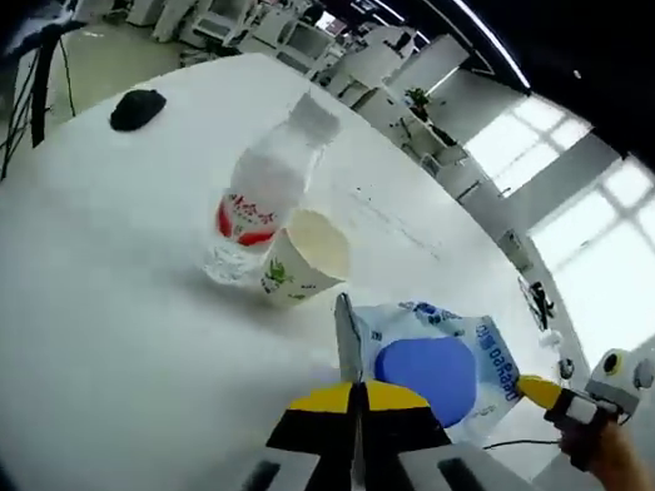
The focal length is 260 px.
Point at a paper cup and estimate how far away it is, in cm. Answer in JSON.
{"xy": [307, 258], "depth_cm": 20.8}
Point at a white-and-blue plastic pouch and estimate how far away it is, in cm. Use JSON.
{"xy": [382, 325], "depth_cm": 18.6}
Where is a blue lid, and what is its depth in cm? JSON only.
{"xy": [432, 367], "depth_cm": 16.9}
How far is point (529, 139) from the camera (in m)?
3.17
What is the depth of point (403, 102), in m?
3.06
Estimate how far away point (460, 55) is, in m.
4.21
